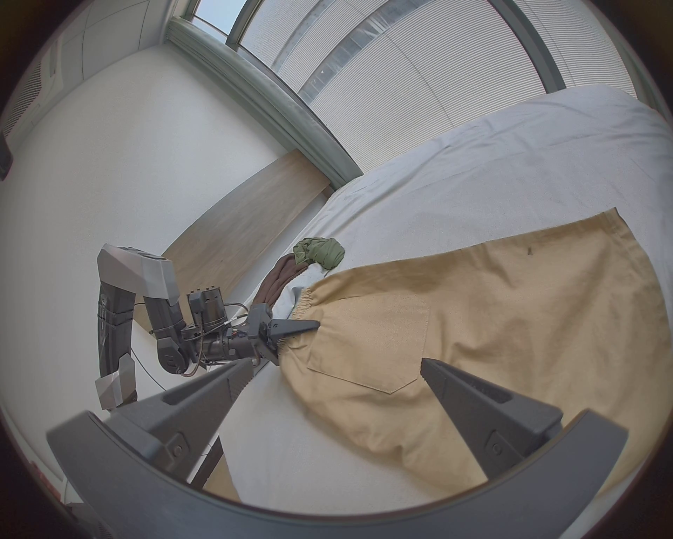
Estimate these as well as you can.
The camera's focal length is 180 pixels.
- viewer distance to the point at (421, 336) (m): 0.173
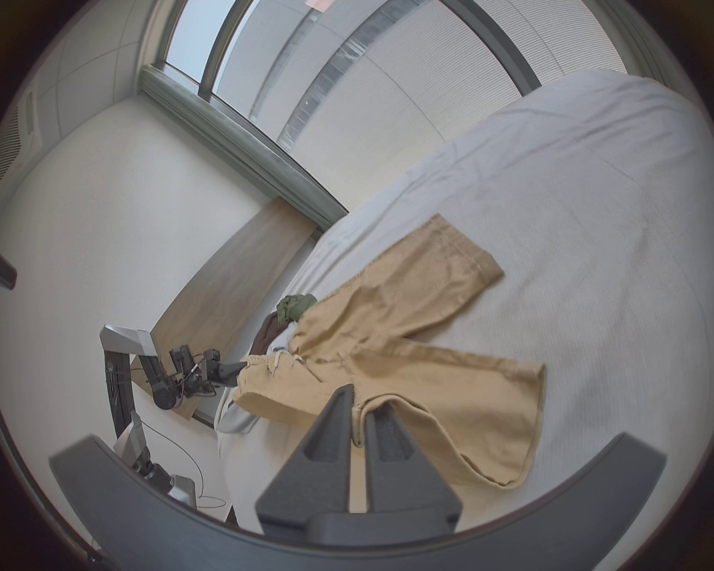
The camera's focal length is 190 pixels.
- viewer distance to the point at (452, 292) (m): 0.225
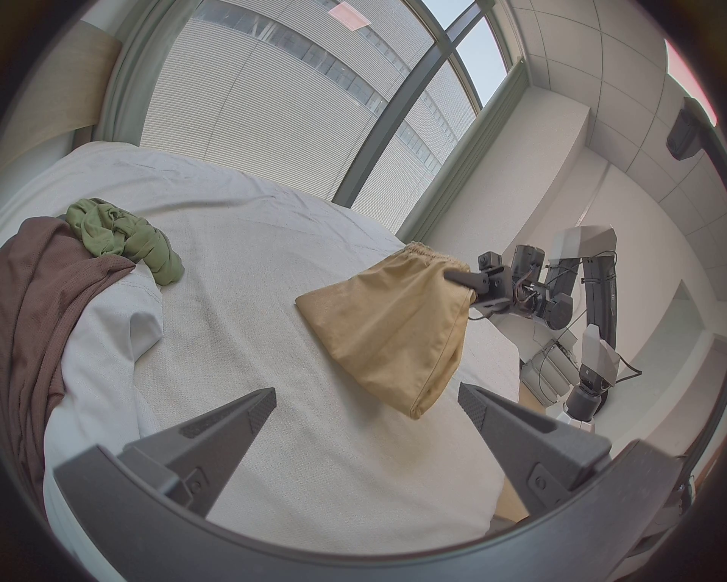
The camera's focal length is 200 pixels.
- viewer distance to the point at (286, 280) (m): 0.357
